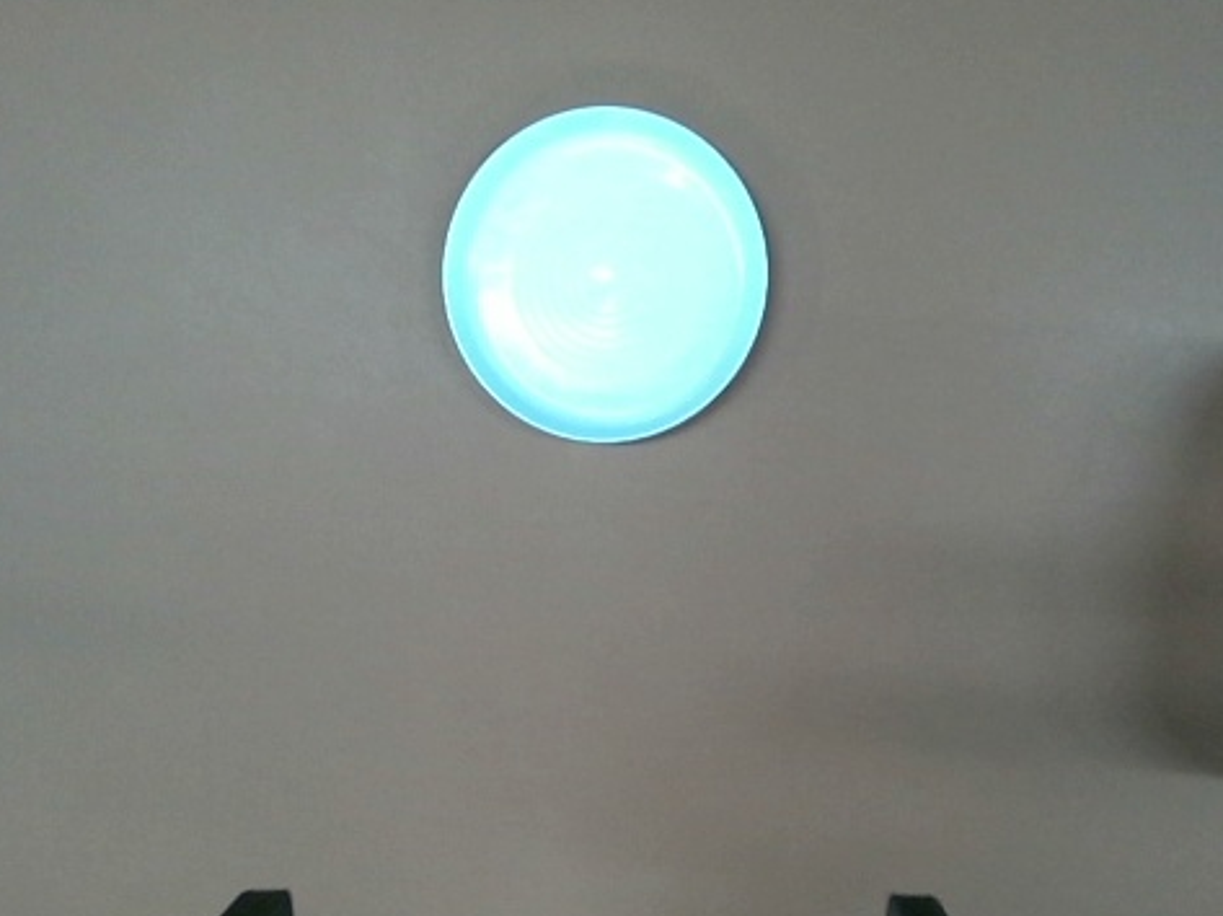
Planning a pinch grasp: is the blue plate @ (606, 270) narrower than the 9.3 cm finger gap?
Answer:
No.
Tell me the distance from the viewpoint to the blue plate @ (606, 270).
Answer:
Around 0.576 m.
